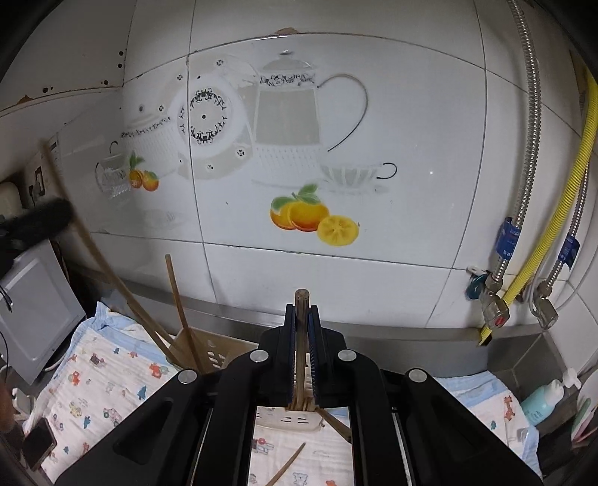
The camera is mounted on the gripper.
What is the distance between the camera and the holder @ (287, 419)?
Approx. 233 mm.
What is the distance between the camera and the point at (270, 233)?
Approx. 269 mm.
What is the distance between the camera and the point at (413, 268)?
Approx. 257 mm.
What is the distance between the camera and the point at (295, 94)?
Approx. 184 mm.
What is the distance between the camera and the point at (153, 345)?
Approx. 372 mm.
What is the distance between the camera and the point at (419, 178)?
Approx. 204 mm.
